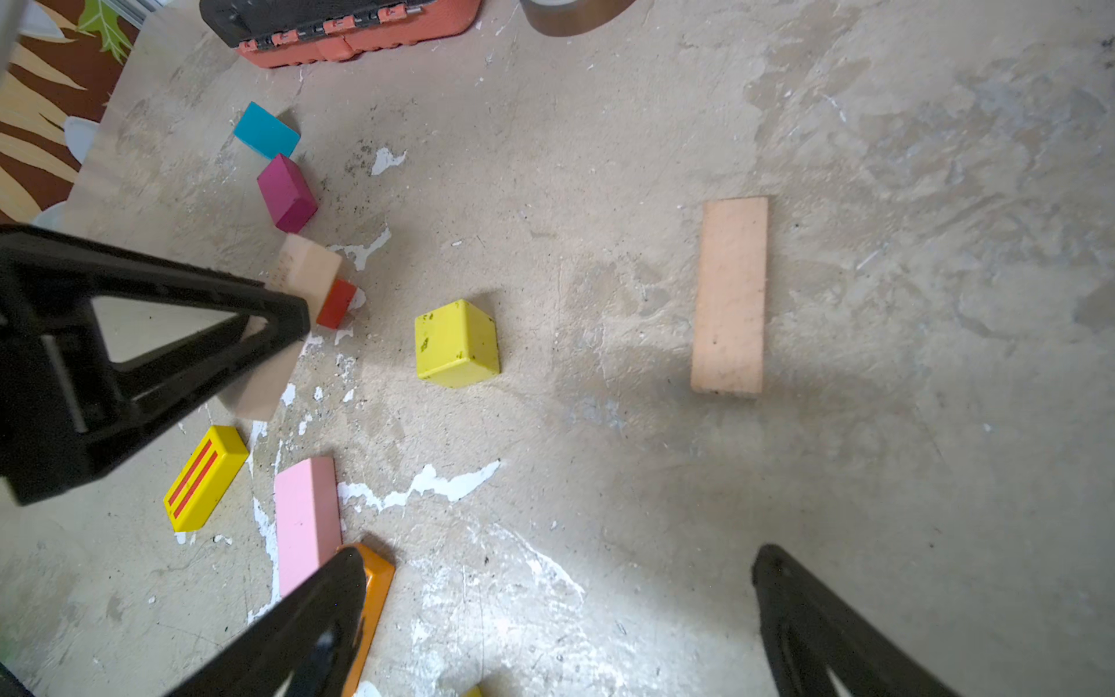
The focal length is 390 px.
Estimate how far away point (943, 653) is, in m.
0.119
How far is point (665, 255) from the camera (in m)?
0.182
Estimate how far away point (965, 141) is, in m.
0.149
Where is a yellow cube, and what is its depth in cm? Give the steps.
Pixel: (455, 332)
Edges: (415, 348), (496, 339)
Apparent size = sqrt((496 - 415)**2 + (348 - 339)**2) = 81 px
Real size ~ 3.8 cm
Depth = focal length * real size / apparent size = 390 * 3.8 / 81 = 18.3 cm
